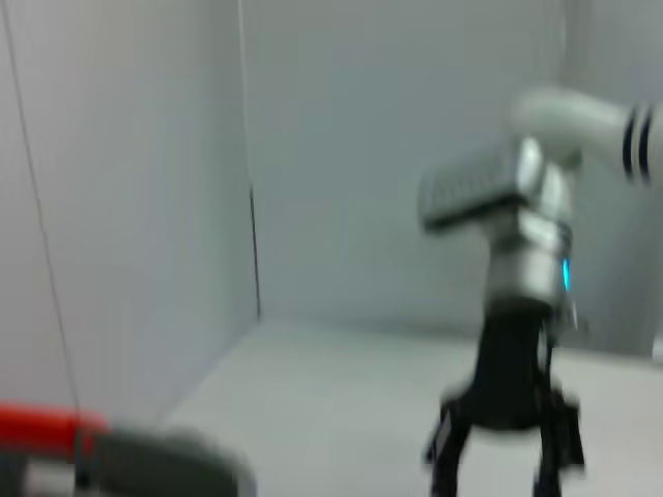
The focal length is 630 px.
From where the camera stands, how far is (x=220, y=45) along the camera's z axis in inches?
30.74

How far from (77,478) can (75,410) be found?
20.1cm

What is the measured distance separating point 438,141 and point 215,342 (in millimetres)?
388

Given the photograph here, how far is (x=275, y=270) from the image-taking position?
924 millimetres

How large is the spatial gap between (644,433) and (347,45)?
555 mm

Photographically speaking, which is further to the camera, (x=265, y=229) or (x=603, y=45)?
(x=265, y=229)

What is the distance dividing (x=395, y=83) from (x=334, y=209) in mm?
187

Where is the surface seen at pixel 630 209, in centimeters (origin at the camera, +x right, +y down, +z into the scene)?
(37.5, -5.3, 78.2)

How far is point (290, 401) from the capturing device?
73.1 centimetres

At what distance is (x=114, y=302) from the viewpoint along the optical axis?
2.036 feet

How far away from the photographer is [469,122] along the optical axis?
31.03 inches

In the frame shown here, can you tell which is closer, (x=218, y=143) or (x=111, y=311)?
(x=111, y=311)

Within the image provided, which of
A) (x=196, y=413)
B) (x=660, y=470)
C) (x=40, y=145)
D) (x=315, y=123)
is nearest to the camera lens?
(x=40, y=145)

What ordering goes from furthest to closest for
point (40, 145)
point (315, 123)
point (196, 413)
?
point (315, 123)
point (196, 413)
point (40, 145)

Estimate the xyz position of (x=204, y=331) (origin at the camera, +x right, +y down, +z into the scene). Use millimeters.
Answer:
(-151, 100, 795)

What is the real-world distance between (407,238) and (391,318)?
4.92 inches

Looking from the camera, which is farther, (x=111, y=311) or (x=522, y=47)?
(x=522, y=47)

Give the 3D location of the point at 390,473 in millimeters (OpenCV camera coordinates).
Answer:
(63, 212, 609)

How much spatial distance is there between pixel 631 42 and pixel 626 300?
319 mm

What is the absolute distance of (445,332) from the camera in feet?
2.92

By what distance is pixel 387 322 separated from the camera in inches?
35.82

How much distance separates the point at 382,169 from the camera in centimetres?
83.4

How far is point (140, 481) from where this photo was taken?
380 mm
